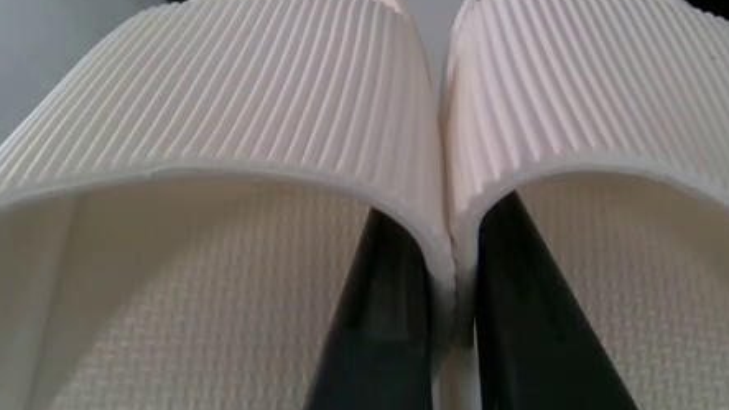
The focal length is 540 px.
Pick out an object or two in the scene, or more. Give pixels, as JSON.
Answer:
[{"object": "cream slippers", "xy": [260, 124]}]

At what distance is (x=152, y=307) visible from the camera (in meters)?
0.17

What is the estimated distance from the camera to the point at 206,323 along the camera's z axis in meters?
0.16

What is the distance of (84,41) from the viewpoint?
1177mm

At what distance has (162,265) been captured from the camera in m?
0.17

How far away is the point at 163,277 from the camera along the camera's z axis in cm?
16.8

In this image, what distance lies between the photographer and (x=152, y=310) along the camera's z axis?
6.58 inches
